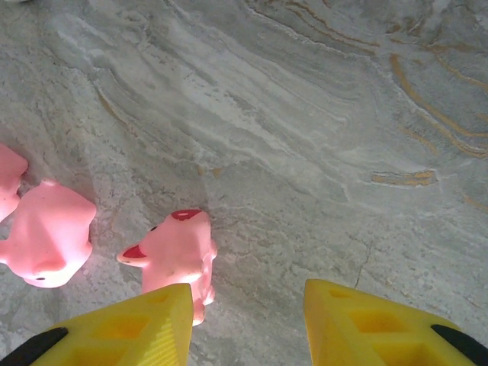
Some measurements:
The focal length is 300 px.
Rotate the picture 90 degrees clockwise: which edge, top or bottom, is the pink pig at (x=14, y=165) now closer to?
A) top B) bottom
A
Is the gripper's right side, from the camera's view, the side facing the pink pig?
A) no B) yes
A
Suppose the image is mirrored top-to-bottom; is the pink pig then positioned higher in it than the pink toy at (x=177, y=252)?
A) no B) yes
A
